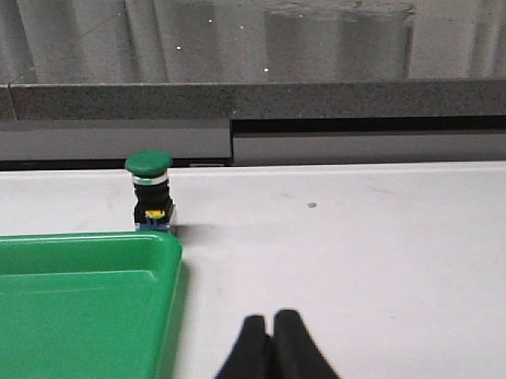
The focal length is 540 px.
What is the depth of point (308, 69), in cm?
59.8
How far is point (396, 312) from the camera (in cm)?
38.4
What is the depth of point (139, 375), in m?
0.300
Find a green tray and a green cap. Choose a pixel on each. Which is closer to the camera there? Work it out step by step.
Green tray: at (44, 328), depth ~ 37.2 cm
Green cap: at (145, 164), depth ~ 43.0 cm
Comparison: 37.2 < 43.0
Answer: green tray
